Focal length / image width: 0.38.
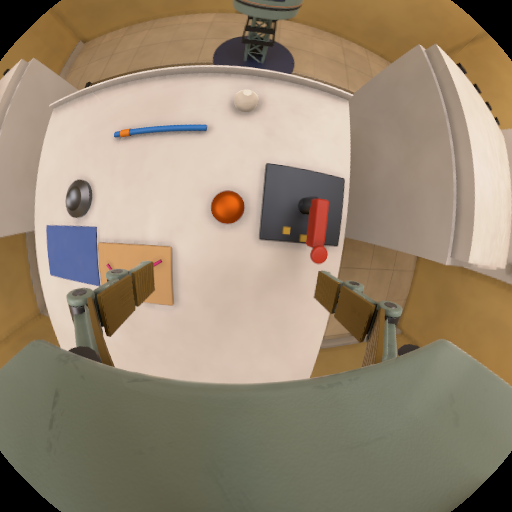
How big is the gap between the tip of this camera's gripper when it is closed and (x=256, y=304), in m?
0.166

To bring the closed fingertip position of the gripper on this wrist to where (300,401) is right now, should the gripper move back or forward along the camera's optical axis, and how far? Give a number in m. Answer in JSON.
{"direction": "back", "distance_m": 0.173}

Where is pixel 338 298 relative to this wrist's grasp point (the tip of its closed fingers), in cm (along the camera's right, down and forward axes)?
(9.4, 1.2, -3.6)

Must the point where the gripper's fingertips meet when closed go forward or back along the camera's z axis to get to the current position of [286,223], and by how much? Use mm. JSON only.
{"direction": "forward", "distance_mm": 119}

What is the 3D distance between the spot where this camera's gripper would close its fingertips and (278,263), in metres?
0.153

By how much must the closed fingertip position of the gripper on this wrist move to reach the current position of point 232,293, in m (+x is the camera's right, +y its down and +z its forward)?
(-0.022, 0.040, 0.142)

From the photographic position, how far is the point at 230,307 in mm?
344

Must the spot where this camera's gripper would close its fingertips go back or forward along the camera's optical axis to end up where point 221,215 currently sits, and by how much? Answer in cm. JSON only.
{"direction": "forward", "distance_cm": 9.6}

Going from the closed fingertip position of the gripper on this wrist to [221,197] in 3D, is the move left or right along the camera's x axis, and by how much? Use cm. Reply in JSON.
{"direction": "left", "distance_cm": 3.3}

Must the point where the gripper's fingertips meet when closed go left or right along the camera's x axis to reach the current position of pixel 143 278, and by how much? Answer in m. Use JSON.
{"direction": "left", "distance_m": 0.084}

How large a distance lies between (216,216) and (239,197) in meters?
0.047

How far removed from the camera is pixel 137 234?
295 millimetres

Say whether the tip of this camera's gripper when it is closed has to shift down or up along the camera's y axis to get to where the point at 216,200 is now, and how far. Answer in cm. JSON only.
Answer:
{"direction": "up", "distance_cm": 11.3}

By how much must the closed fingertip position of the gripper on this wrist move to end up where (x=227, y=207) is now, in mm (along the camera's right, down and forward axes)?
(-24, -102, 95)

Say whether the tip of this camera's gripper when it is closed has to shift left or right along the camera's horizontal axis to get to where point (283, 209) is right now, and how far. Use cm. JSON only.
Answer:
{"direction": "right", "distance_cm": 6.5}

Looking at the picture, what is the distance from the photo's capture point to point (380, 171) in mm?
565

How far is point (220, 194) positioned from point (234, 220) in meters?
0.047

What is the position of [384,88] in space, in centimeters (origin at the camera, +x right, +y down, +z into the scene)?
(49.9, -65.1, 43.0)

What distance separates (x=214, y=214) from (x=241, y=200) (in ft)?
0.157

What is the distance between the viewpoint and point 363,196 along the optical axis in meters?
0.682
